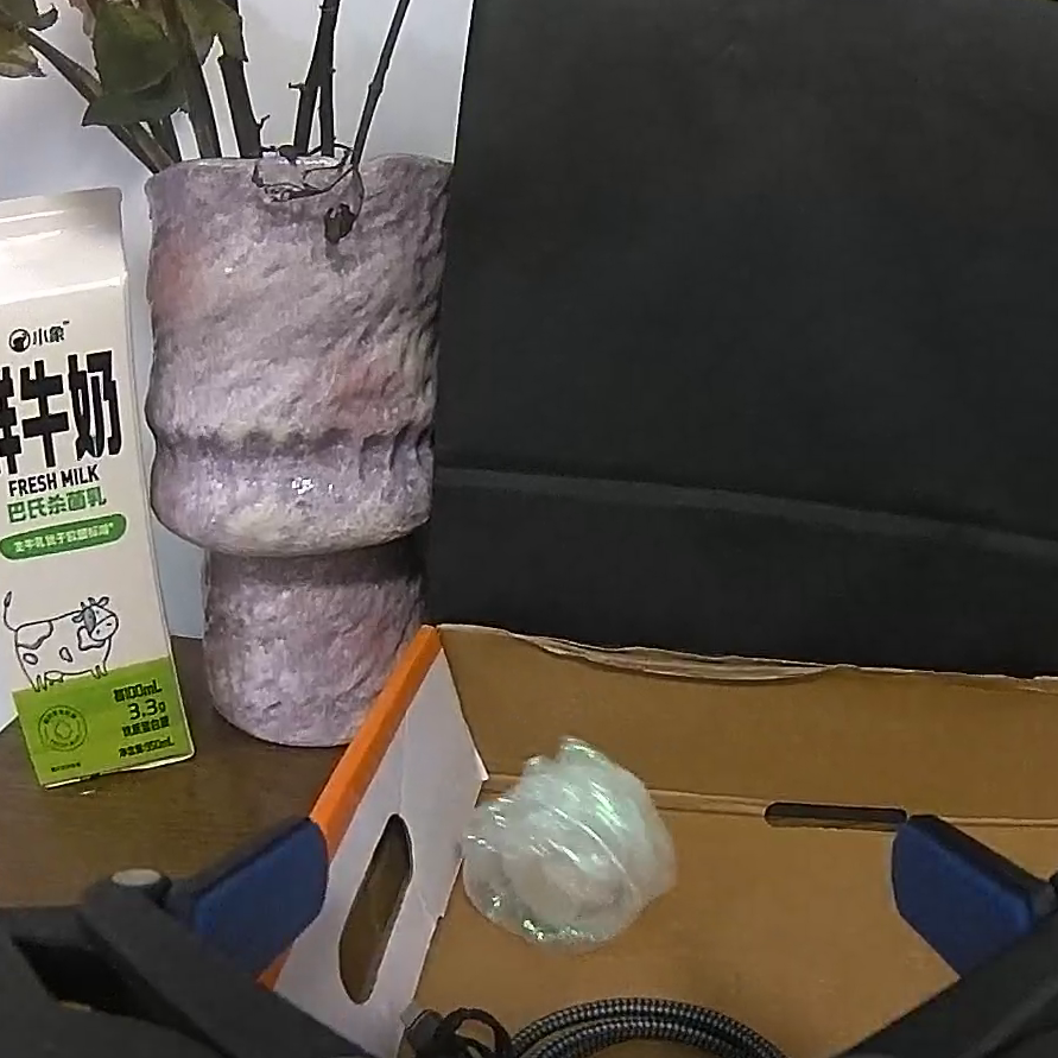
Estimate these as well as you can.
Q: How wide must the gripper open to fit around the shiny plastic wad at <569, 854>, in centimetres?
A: 6.7 centimetres.
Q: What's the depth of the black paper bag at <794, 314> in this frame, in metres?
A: 0.281 metres.
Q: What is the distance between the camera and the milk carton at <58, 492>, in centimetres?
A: 27.4 centimetres.
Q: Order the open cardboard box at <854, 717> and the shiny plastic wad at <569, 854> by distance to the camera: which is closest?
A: The shiny plastic wad.
